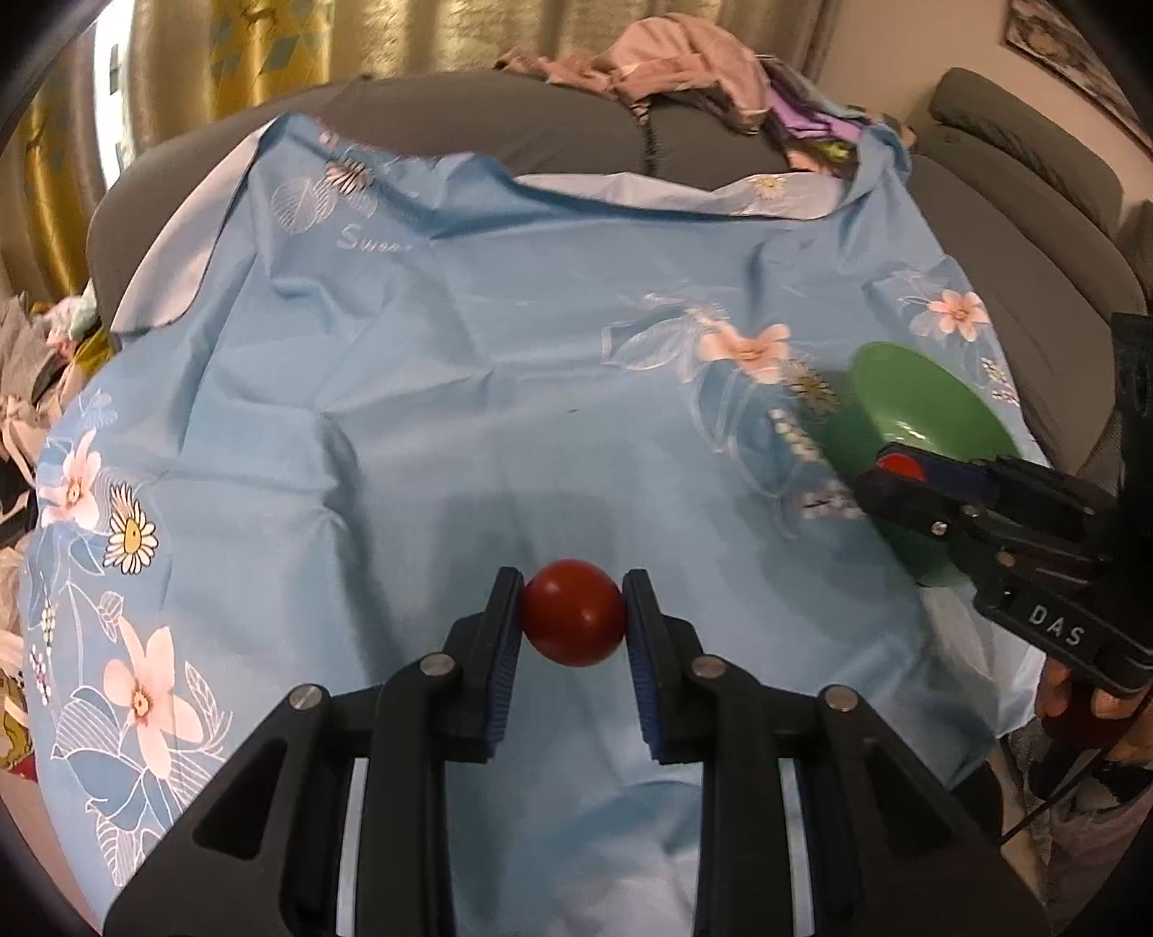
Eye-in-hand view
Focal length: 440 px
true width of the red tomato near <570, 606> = 1.1 inches.
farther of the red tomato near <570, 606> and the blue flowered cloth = The blue flowered cloth.
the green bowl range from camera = 12.1 inches.
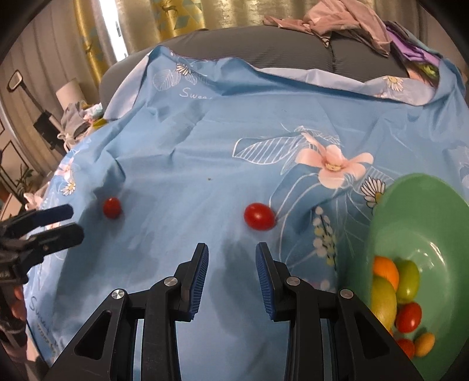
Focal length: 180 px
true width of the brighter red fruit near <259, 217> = 1.2 inches.
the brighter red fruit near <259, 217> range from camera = 6.4 inches.
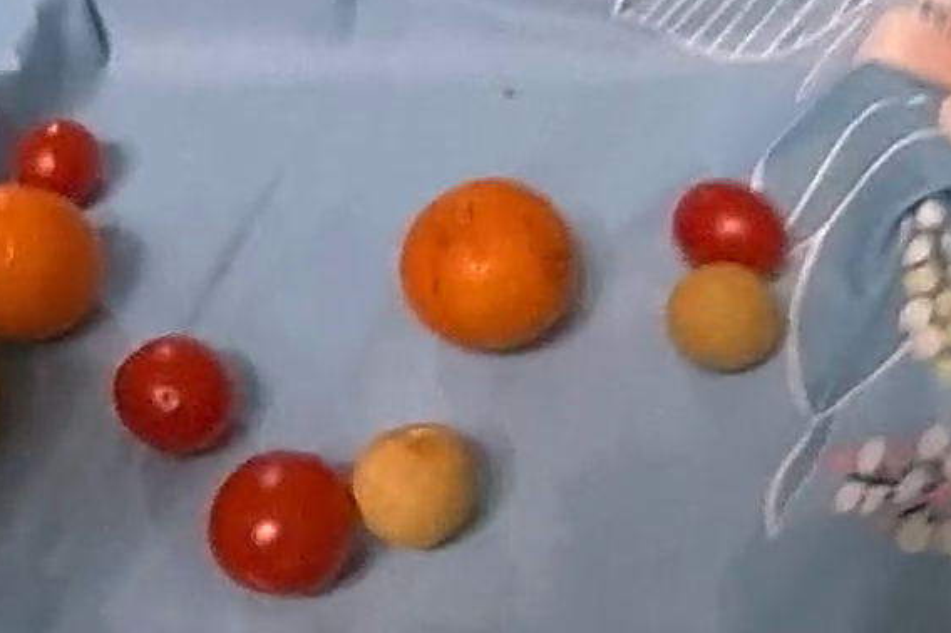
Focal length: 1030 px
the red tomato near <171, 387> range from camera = 9.2 inches.
